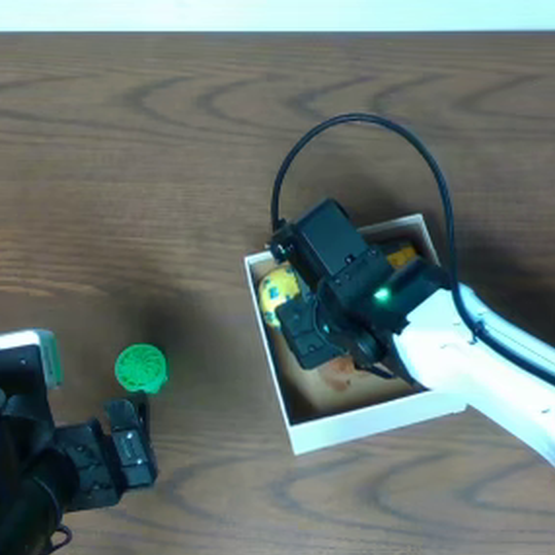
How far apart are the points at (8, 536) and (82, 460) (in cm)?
9.2
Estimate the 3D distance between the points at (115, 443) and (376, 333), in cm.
19.7
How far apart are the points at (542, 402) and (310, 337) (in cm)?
31.6
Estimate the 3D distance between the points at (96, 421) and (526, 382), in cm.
28.1
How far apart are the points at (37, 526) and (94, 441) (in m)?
0.071
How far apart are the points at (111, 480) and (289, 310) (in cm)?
25.5
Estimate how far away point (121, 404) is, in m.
0.606
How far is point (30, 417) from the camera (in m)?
0.611
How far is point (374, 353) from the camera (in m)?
0.638
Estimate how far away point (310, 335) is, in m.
0.800
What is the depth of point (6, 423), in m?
0.493
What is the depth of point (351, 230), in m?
0.679
